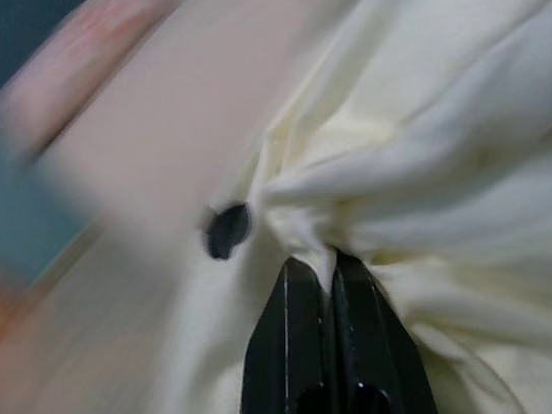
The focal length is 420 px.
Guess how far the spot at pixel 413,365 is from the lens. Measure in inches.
2.9 in
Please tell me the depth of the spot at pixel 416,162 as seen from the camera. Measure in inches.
3.1 in
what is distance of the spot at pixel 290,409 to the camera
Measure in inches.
2.5 in
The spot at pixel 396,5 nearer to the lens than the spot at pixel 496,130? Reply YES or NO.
NO
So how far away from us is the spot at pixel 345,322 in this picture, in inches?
3.2 in
